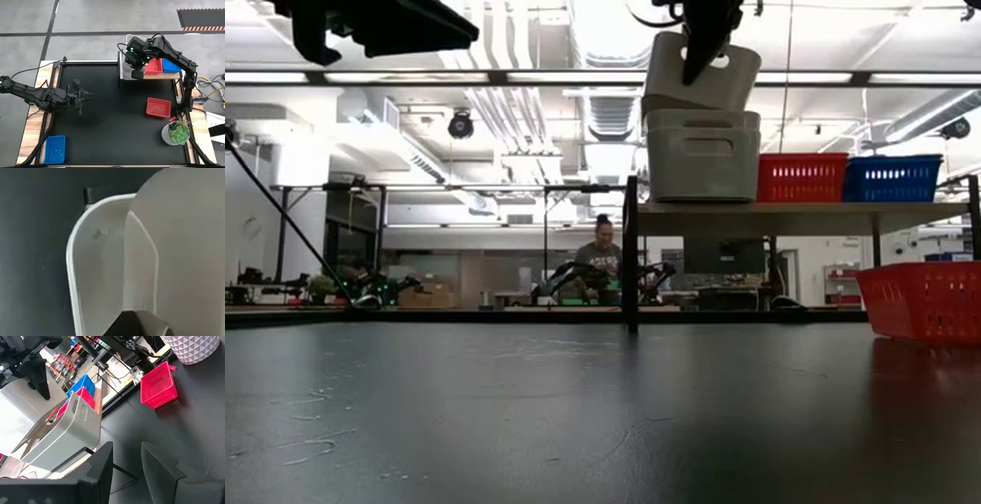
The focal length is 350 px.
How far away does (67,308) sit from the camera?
1.300 ft

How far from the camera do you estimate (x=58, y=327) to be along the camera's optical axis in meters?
0.392

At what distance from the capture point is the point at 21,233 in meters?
0.394

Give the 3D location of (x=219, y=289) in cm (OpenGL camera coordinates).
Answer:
(2.1, -0.8, -7.0)

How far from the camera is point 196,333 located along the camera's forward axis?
7.4 cm

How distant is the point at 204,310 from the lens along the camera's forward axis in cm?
7.3

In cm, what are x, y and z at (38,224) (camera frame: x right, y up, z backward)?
(-8.2, 3.0, -39.9)

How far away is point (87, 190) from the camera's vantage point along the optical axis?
41.1 cm

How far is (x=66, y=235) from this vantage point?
0.403 m

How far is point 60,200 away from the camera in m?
0.405

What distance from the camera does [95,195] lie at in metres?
0.412

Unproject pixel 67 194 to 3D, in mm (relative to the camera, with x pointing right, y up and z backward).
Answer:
(-50, 65, -407)

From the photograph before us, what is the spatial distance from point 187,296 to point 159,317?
17mm
